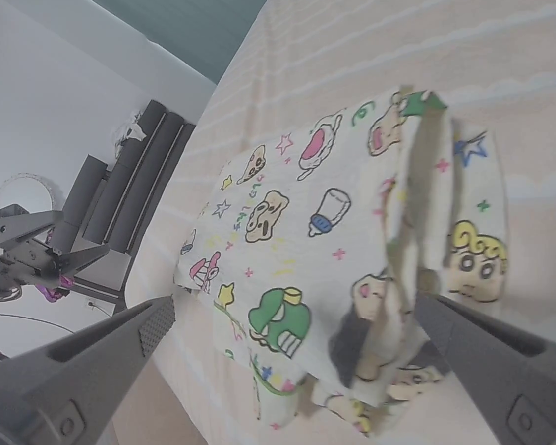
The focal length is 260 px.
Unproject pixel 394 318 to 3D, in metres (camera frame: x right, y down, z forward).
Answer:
(0.053, 0.046, 0.113)

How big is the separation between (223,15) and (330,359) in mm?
1995

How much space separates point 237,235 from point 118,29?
94.68 inches

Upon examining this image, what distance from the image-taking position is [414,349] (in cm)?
12.0

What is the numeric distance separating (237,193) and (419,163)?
0.617 feet

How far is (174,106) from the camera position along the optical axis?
6.367 feet

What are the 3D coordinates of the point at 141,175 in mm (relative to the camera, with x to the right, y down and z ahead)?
(-1032, -319, 1780)

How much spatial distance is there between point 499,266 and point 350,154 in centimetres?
11.1

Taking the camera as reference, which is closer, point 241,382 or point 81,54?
point 241,382

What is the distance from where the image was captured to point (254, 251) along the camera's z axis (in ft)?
0.66

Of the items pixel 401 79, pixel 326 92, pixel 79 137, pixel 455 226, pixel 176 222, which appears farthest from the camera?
pixel 79 137

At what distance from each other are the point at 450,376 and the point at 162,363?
36.3cm

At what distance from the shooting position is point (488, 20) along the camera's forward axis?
0.451 ft

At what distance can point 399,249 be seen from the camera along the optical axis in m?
0.12

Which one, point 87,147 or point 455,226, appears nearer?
point 455,226

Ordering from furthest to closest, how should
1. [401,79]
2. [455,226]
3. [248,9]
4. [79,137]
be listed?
[79,137]
[248,9]
[401,79]
[455,226]

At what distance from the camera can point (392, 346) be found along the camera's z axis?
11.1 cm

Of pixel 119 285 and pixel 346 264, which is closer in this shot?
pixel 346 264

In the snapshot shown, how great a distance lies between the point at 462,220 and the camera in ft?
0.42

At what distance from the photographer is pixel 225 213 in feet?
0.88

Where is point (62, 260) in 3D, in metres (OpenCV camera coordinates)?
(-0.258, 0.057, 0.259)

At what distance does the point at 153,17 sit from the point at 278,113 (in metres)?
2.05

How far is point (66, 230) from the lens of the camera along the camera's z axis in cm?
156.9
